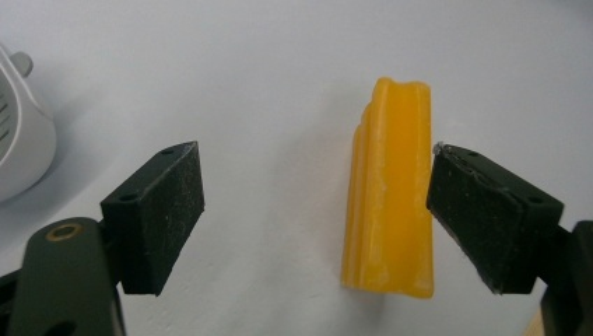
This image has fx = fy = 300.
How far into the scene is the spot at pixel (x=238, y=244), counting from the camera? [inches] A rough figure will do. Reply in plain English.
It's roughly 8 inches from the lens.
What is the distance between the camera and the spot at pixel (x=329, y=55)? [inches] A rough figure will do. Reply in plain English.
It's 10 inches away.
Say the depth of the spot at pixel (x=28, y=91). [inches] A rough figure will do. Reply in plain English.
The depth is 7 inches.
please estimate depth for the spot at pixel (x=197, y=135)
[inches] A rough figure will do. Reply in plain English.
The spot at pixel (x=197, y=135) sits about 9 inches away.
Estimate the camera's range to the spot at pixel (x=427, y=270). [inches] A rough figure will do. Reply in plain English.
The spot at pixel (x=427, y=270) sits about 5 inches away.
